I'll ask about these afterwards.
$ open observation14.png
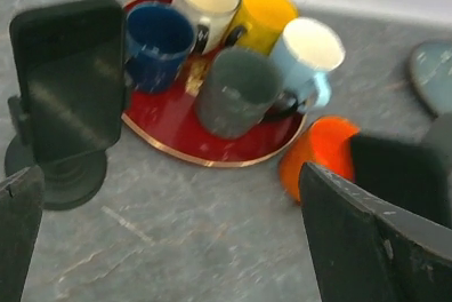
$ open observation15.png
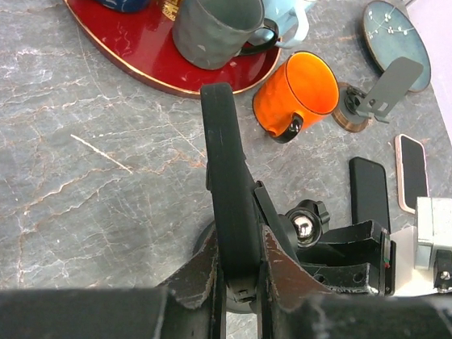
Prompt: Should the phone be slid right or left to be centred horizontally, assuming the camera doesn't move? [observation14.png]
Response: right

